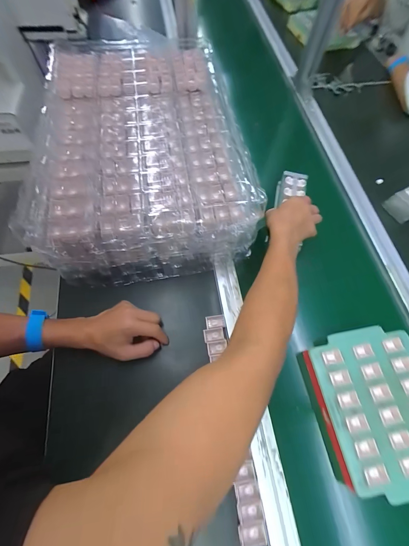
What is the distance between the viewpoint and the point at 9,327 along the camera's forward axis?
35.8 centimetres

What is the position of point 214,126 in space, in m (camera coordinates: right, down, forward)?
(0.019, -0.288, 0.482)

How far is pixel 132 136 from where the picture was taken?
1.521 feet

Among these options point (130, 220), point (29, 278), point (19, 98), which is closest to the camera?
point (130, 220)

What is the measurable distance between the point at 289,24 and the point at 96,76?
0.83m

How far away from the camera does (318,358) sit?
0.41 metres

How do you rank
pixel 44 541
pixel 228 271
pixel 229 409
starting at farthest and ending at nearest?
pixel 228 271
pixel 229 409
pixel 44 541

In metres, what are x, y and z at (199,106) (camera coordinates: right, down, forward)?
(-0.011, -0.349, 0.515)

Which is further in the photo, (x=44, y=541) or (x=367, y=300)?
(x=367, y=300)

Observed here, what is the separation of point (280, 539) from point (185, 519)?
300mm

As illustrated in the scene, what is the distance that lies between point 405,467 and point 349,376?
13.1cm

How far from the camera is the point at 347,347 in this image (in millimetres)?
416

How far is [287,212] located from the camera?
0.44 m

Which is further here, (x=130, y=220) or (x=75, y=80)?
(x=75, y=80)

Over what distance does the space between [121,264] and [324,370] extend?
1.252 feet

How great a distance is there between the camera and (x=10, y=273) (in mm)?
1242

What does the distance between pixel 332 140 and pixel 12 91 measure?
852 mm

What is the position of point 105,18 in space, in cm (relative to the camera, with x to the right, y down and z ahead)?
(-28.2, -72.1, 69.3)

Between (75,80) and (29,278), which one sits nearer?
(75,80)

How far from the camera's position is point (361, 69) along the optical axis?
2.721ft

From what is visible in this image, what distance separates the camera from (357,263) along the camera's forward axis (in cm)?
85.7

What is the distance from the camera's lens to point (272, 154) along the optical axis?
1238 mm

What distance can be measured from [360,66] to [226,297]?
946mm
